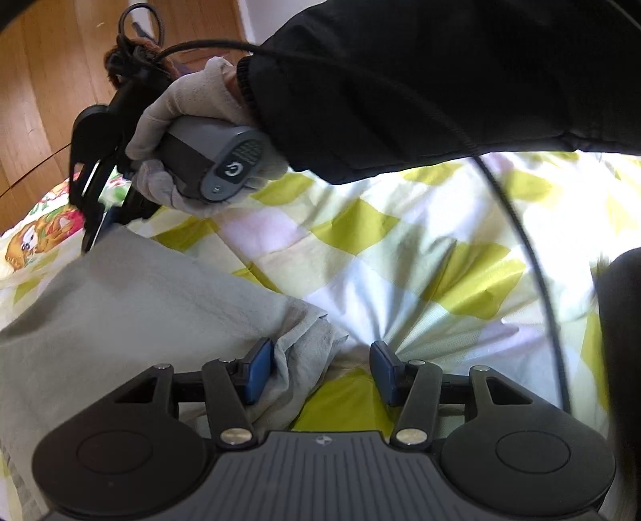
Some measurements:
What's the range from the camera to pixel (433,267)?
6.5 inches.
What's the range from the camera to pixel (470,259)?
6.3 inches.
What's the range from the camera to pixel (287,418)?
4.6 inches.
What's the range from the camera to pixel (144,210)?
8.9 inches.
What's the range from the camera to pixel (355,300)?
6.3 inches.
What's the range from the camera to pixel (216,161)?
4.4 inches.
